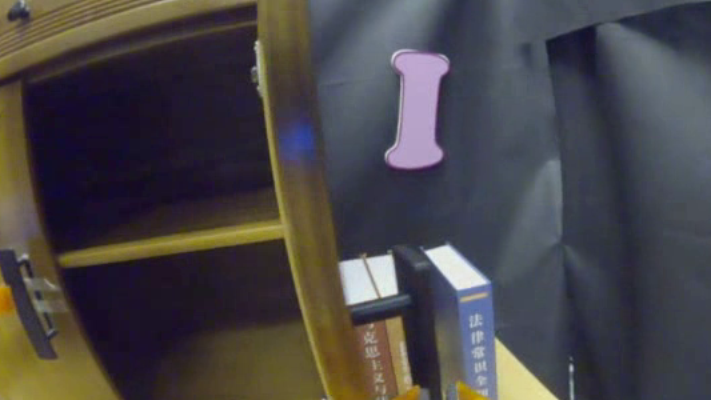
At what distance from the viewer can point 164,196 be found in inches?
24.22

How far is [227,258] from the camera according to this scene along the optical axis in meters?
0.71

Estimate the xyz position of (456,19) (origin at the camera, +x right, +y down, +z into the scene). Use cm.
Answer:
(23.5, -52.1, 96.7)

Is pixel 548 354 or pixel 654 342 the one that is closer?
pixel 654 342

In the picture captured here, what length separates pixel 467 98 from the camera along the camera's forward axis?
3.310 feet

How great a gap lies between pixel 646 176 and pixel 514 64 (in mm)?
534

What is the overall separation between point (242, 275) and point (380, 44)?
0.66 m

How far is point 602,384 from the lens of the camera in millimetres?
856

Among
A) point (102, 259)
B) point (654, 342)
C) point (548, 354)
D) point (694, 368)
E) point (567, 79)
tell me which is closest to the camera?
point (102, 259)

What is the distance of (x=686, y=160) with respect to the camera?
50.2cm

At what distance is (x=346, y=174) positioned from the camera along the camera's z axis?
1.02m

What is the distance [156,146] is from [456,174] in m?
0.72

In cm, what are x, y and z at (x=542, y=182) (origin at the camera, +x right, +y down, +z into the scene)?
(48.5, -5.8, 103.8)

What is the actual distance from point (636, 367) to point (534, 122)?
0.72 metres

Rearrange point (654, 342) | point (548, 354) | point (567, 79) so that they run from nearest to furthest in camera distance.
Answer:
point (654, 342) → point (567, 79) → point (548, 354)

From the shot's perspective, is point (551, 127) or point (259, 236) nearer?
point (259, 236)

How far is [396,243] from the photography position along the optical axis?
1.08 m

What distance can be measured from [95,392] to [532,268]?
3.436ft

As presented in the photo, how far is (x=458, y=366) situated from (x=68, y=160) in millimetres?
699

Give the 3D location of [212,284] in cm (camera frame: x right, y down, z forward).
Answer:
(-25.9, 16.5, 71.9)

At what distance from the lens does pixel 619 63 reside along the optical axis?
599 mm

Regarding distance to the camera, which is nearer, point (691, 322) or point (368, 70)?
point (691, 322)

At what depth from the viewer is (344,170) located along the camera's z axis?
1017mm
